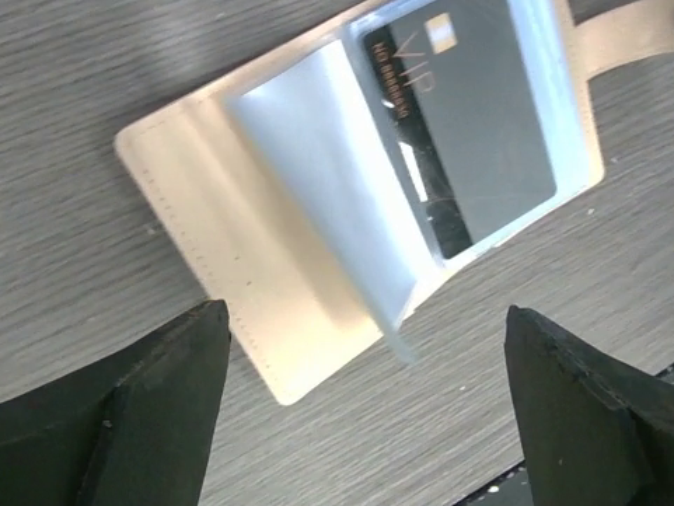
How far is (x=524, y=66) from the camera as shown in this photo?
0.208 meters

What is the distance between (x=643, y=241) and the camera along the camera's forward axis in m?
0.270

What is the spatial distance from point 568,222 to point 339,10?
0.131m

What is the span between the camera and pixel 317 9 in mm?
186

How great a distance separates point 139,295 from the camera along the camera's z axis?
0.637ft

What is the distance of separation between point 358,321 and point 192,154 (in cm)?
7.8

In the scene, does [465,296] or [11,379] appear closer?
[11,379]

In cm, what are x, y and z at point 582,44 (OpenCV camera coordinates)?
(9.3, -7.9, 22.3)

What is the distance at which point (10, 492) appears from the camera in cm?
6.4

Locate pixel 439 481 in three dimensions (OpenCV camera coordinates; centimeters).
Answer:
(4.6, 10.1, 26.7)

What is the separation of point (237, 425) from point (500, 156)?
0.136 meters

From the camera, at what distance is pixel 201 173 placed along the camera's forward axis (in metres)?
0.188

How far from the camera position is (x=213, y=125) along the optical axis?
0.609ft

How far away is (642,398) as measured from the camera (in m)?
0.084

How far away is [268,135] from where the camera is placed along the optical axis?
18.6 cm

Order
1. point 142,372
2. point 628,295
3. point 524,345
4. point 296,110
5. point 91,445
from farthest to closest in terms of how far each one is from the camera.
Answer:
point 628,295 → point 296,110 → point 524,345 → point 142,372 → point 91,445

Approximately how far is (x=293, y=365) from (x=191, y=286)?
4.5 centimetres

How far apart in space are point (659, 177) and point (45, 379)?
10.03 inches

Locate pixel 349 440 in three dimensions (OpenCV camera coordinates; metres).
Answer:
(0.006, 0.075, 0.242)

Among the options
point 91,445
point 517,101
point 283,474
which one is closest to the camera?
point 91,445

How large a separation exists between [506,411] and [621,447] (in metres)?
0.200

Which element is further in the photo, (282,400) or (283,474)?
(283,474)

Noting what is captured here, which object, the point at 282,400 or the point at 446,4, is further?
the point at 282,400
